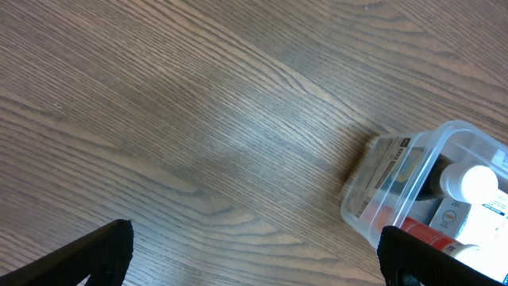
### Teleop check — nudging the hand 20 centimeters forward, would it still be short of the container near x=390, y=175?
no

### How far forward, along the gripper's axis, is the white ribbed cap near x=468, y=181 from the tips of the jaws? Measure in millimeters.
The white ribbed cap near x=468, y=181 is 85 millimeters ahead.

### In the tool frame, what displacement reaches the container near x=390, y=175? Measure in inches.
Measured from the fingertips in the end effector's frame, the container near x=390, y=175 lies 4.8 inches to the right, 2.1 inches down and 4.9 inches forward.

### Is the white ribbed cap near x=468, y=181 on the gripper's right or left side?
From what I can see, right.

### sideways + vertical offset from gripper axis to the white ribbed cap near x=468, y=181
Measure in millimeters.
It's 157 millimeters to the right and 34 millimeters down.

